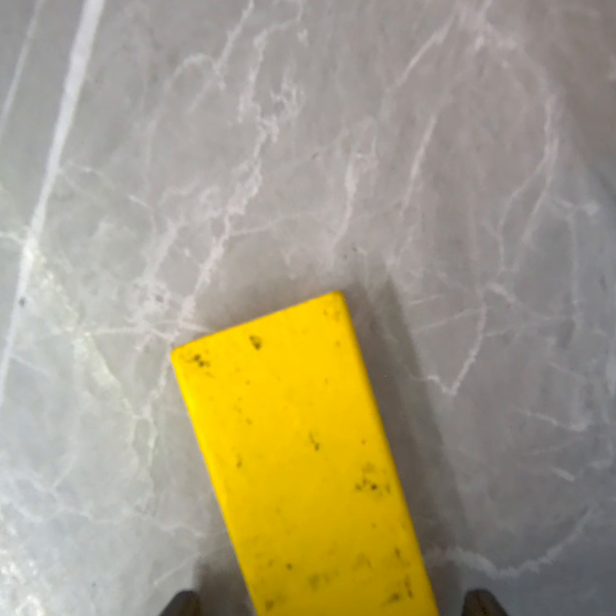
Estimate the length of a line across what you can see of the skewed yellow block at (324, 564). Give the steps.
Real size ≈ 2.9 cm
Opposite edges: (248, 587), (415, 537)
Apparent size = sqrt((415 - 248)^2 + (587 - 537)^2) = 174 px
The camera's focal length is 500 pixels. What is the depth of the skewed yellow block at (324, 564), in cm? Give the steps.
Distance = focal length * real size / apparent size = 500 * 2.9 / 174 = 8.3 cm
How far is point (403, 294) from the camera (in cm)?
9.6
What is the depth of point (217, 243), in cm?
9.3
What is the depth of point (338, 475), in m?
0.083
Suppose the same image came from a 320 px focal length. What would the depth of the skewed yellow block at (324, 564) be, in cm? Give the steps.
Distance = focal length * real size / apparent size = 320 * 2.9 / 174 = 5.3 cm
